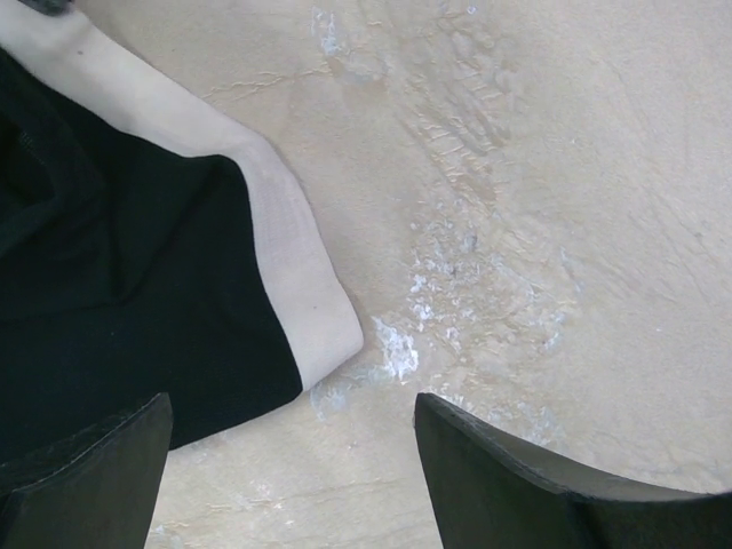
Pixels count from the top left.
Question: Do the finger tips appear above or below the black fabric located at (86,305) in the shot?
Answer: Below.

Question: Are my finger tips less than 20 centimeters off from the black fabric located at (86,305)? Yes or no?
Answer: Yes.

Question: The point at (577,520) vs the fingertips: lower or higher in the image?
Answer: Lower.

